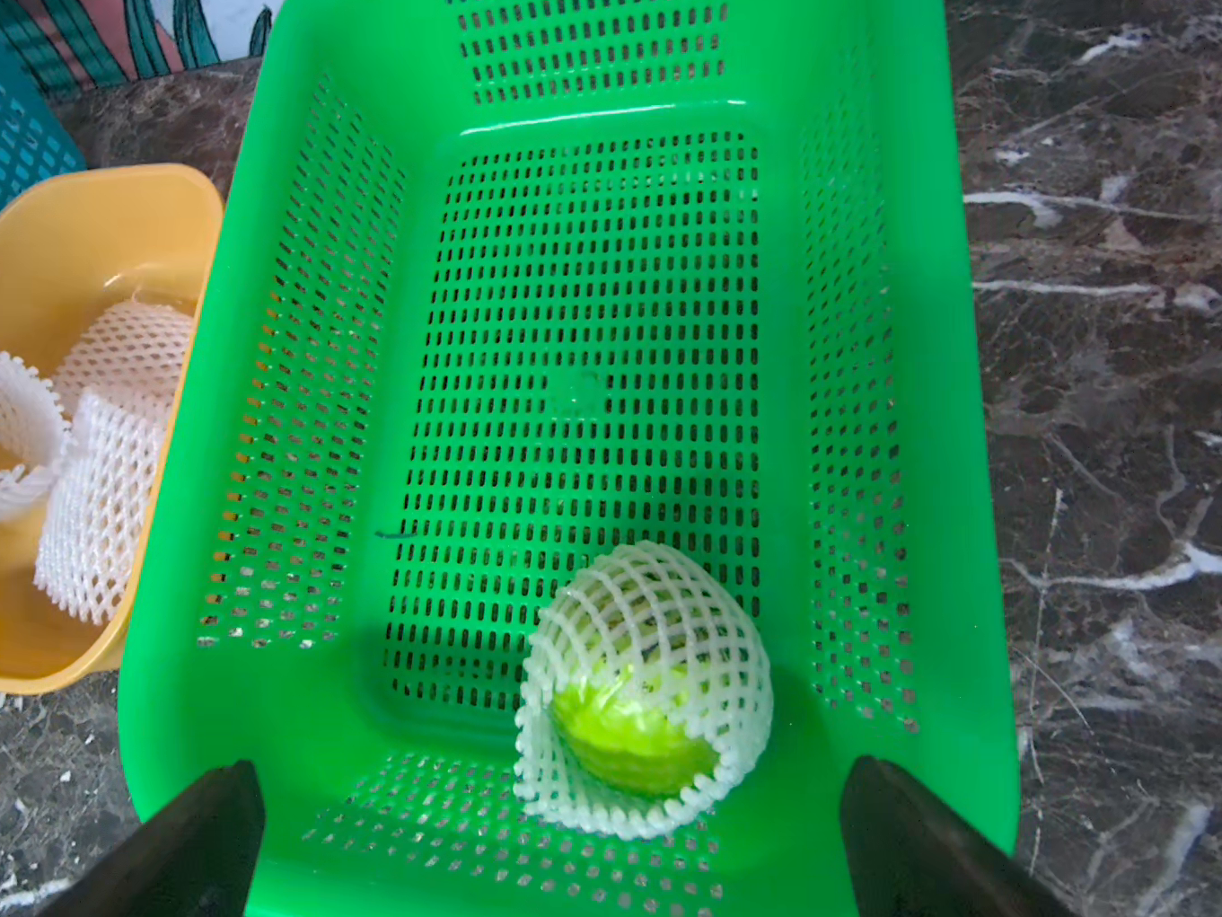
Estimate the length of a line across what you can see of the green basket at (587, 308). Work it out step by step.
Actual span: about 26.3 cm
Opposite edges: (172, 440), (982, 440)
Apparent span = 982 - 172 = 810 px
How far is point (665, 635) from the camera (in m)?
0.183
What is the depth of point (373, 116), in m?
0.312
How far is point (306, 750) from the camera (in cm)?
23.8
